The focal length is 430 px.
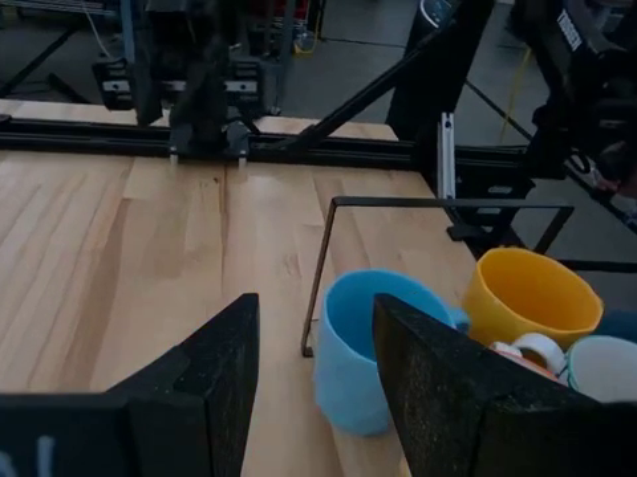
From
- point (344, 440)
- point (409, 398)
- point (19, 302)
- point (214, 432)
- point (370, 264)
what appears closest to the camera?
point (214, 432)

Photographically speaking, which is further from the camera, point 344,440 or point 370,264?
point 370,264

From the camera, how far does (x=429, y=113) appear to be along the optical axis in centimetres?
73.0

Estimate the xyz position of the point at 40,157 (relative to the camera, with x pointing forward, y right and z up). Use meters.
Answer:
(0.622, -0.425, 0.125)

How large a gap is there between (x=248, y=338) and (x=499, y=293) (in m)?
0.335

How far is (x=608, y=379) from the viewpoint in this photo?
10.91 inches

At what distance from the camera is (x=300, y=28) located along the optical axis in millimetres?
3860

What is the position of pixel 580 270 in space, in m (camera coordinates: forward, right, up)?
(2.195, 1.276, -0.160)

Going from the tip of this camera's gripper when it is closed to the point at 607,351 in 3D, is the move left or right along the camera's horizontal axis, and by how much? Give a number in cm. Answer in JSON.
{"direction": "right", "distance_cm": 18.5}

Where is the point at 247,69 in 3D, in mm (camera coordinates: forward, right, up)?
(443, -74, 176)

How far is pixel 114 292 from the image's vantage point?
17.46 inches

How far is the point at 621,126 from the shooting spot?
58.1cm

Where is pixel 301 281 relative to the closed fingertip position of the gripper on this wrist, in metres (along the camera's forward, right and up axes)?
(0.396, -0.022, -0.031)

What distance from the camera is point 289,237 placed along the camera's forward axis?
569mm

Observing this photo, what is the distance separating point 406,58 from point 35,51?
3826 mm

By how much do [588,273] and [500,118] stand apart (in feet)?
5.314

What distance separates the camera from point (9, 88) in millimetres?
2732

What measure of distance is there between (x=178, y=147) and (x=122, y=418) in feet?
2.220

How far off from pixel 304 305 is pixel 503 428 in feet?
1.397

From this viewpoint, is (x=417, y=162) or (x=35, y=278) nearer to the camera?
(x=35, y=278)

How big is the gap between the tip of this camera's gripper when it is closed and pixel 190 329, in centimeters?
34.9

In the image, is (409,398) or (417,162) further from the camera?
(417,162)

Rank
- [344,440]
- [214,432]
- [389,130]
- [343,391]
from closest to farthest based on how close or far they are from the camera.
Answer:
1. [214,432]
2. [343,391]
3. [344,440]
4. [389,130]

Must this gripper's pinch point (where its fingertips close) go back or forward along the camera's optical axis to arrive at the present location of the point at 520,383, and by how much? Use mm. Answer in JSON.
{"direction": "back", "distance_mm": 45}

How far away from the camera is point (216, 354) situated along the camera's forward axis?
71mm

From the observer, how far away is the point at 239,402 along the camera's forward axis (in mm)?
77

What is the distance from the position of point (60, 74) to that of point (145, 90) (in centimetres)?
333.4
